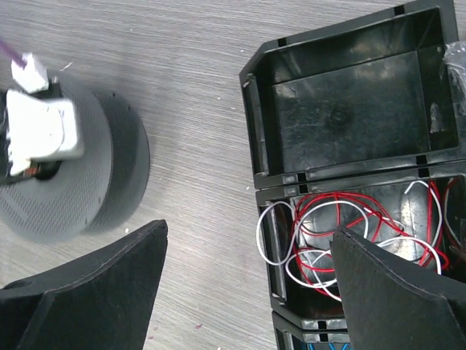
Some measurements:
To hold on to the grey perforated round disc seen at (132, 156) for as long as possible while panning, which way should the camera go, right or left?
Answer:
Left.
Seen through the back of a slide of this image, which side holds the grey spool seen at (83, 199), left or right?
Answer:
Right.
Which image half, right or left, should the arm drop a lid in so it is on the other side from the grey perforated round disc?
Answer:
Right.
If the arm jogs its gripper a bit to the left in the camera image, does that move it away from or toward the grey spool?
Answer:
Toward.
